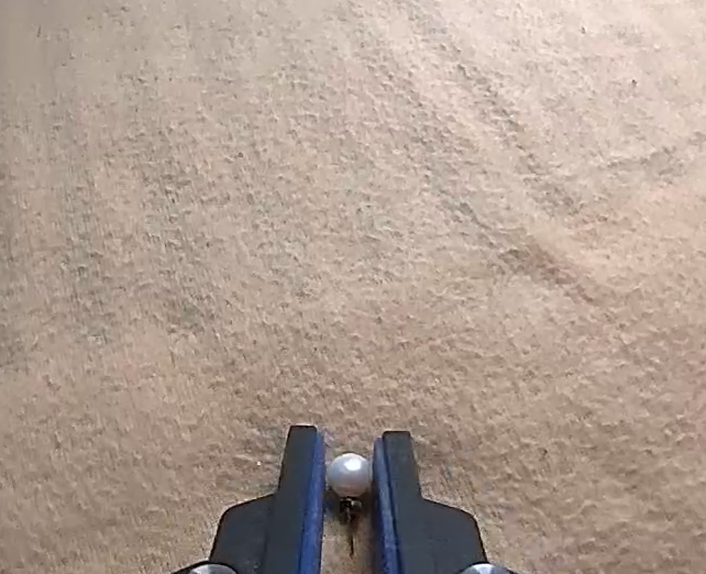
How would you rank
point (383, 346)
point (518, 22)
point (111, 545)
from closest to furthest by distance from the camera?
point (111, 545), point (383, 346), point (518, 22)

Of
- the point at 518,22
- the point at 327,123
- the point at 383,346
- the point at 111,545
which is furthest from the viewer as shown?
the point at 518,22

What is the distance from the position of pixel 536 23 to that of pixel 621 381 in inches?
4.56

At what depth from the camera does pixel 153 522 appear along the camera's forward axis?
0.116 metres

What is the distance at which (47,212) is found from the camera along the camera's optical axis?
0.483ft

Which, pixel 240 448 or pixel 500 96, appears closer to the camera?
pixel 240 448

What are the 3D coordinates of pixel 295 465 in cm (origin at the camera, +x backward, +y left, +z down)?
(-10.7, 0.9, 2.9)

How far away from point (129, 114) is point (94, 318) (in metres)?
0.058

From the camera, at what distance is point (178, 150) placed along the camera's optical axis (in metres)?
0.159

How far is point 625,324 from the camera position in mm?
143

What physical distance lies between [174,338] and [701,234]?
0.425 ft

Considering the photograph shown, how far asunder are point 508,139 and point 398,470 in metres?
0.096

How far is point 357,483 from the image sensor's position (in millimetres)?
120

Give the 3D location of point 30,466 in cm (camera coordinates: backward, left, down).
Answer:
(-11.8, 6.3, 3.5)

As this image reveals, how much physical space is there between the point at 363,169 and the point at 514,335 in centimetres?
5.3

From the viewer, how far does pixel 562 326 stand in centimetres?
14.2

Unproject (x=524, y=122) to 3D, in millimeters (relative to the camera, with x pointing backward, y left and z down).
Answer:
(-171, -45, -43)

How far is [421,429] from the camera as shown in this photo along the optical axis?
5.06 inches

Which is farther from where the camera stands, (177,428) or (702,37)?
(702,37)

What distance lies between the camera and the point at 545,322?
0.142 metres

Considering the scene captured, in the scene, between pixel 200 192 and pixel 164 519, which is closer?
pixel 164 519

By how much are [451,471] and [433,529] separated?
0.031 m

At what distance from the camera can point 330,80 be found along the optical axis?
17.3 centimetres
